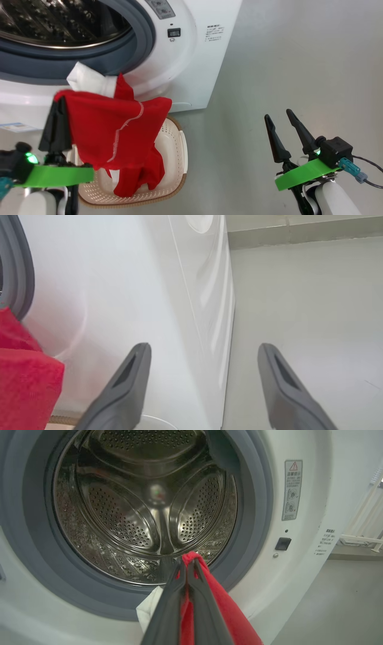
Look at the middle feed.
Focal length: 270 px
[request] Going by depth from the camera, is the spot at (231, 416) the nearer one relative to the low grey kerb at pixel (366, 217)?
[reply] yes
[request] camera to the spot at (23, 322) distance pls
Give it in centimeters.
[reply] about 36.3 centimeters
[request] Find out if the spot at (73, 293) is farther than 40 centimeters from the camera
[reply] no
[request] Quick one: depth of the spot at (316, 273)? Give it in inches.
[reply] about 34.8 inches
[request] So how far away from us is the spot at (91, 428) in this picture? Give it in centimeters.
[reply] about 7.0 centimeters
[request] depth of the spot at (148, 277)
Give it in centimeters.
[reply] about 25.4 centimeters
